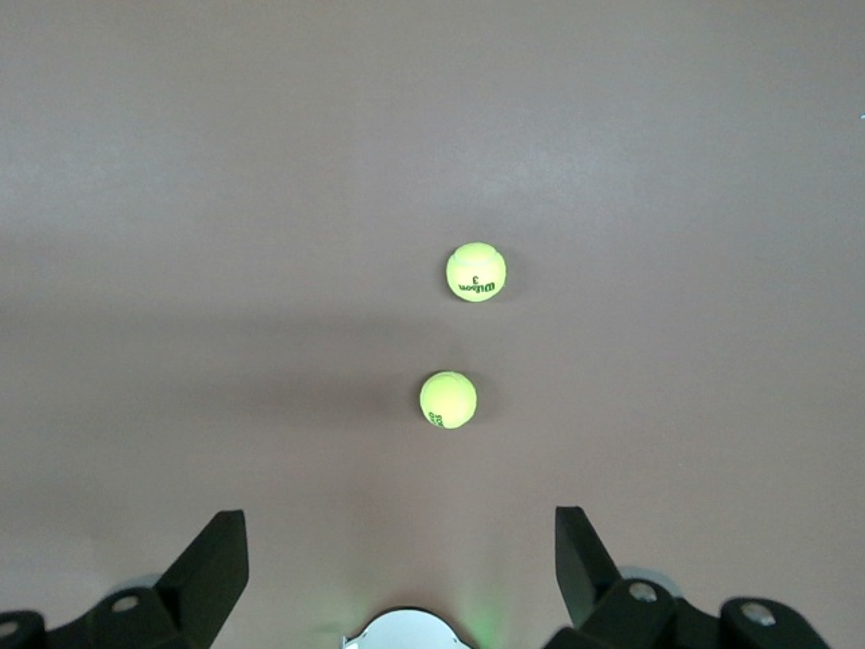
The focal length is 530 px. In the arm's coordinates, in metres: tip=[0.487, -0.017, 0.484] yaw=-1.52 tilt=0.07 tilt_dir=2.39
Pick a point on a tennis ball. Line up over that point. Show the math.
Tennis ball: at (476, 271)
Where the gripper would land: (442, 309)
Gap right in the image ≈ 0.040 m
Gap up in the image ≈ 0.050 m
Image right, in the arm's axes = (cos(yaw), sin(yaw)) = (cos(-1.52), sin(-1.52)) = (0.051, -0.999)
Image up, in the arm's axes = (-sin(yaw), cos(yaw)) = (0.999, 0.051)
Move = gap right × image right + gap up × image up = 0.040 × (0.051, -0.999) + 0.050 × (0.999, 0.051) = (0.052, -0.037) m
Target = tip + move = (0.487, -0.017) + (0.052, -0.037) = (0.539, -0.054) m
Distance to move = √(0.052² + (-0.037)²) = 0.064 m
Already lined up (within 0.02 m)? 0.064 ≥ 0.02, so no
